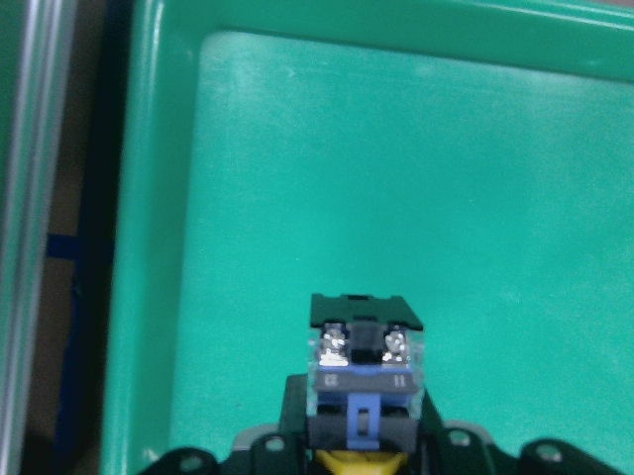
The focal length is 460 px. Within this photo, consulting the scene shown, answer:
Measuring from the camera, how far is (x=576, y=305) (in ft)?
0.714

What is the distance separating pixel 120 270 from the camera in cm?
17.0

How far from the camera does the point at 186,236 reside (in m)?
0.194

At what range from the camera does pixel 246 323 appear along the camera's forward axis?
20.1 centimetres

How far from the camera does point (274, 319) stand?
0.202 m

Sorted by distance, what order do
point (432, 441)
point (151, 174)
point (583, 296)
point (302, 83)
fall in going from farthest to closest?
point (583, 296)
point (302, 83)
point (151, 174)
point (432, 441)

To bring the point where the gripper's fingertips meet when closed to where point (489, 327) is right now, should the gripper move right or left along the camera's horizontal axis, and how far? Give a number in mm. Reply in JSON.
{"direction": "right", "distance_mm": 67}

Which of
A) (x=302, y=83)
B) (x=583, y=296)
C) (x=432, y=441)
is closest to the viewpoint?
(x=432, y=441)

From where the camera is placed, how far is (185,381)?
0.199m

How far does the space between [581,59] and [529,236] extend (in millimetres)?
80

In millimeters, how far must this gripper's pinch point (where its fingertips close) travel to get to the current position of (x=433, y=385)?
67

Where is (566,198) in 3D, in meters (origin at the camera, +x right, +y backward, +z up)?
(0.115, -0.214, 0.018)

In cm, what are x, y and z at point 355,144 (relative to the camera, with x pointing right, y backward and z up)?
(1.6, -20.1, 4.0)

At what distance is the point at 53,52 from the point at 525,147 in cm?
18.7

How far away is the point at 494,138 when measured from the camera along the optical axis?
208 millimetres

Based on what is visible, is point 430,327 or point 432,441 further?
point 430,327

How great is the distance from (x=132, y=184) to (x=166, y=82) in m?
0.040

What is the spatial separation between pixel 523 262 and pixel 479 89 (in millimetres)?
81

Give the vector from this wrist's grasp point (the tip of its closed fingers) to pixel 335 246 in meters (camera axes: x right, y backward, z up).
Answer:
(-0.005, -0.043, 0.054)

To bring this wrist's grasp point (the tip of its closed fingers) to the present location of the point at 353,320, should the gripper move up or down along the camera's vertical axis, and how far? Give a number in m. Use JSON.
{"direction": "up", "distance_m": 0.036}

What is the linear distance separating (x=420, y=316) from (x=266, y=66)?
0.129m

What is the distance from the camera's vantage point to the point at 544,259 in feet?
0.704

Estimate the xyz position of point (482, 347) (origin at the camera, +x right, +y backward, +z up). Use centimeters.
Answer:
(7.6, -21.4, -5.1)

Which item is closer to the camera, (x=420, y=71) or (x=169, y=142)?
(x=169, y=142)

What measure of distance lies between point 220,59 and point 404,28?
0.077 meters

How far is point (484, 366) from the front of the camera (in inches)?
8.45

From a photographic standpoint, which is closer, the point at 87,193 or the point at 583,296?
the point at 87,193
